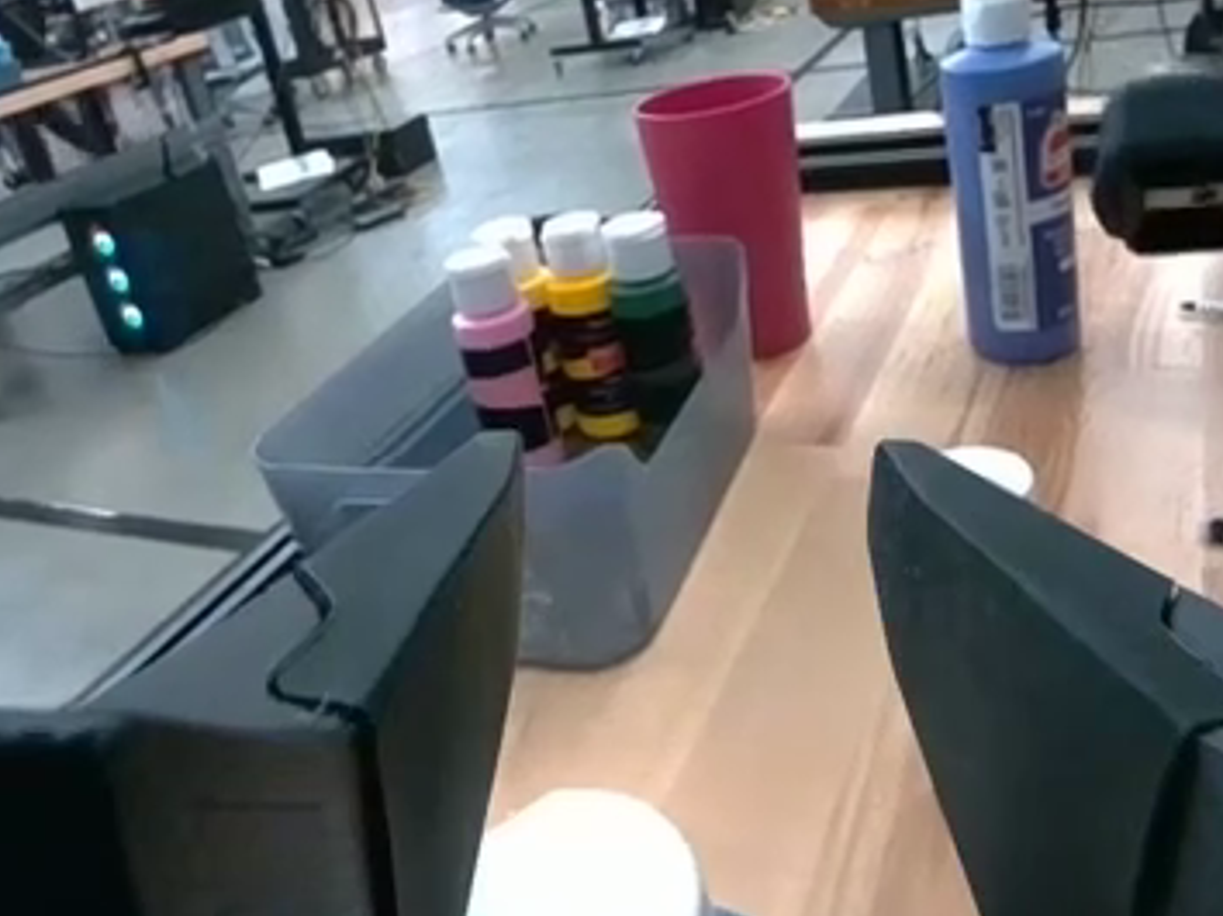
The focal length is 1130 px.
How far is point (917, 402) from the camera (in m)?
0.488
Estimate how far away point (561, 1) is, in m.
6.012
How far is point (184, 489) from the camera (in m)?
2.509
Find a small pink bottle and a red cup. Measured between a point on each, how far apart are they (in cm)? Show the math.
Small pink bottle: pixel (495, 323), depth ≈ 45.5 cm
Red cup: pixel (716, 126), depth ≈ 50.9 cm
Gap in the image plane ≈ 13.0 cm
Depth gap = 50.9 − 45.5 = 5.4 cm
Straight-line distance = √(gap in the image plane² + depth gap²) = √(13.0² + 5.4²) = 14.1 cm
